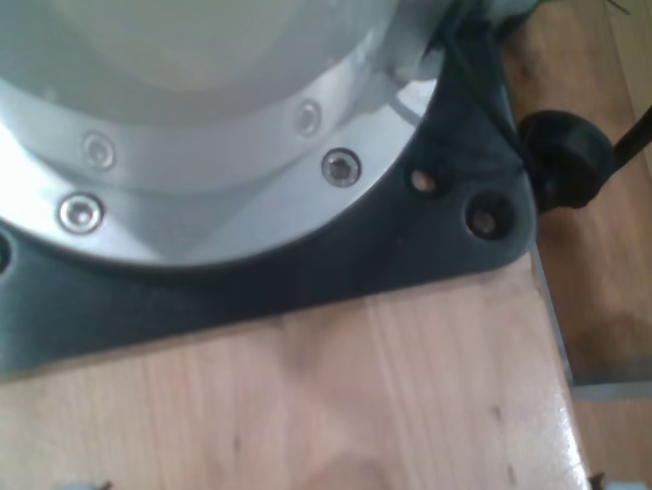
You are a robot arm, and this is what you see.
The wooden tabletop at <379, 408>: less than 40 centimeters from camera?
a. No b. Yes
b
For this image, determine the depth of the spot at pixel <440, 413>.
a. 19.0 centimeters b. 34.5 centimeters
a
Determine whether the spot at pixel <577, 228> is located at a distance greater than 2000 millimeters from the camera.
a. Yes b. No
b
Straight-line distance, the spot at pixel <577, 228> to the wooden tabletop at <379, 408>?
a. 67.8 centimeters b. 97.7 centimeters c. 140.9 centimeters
b
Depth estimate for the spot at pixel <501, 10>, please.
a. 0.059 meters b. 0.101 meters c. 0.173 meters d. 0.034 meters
c
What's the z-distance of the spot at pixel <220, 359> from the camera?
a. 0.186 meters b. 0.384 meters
a
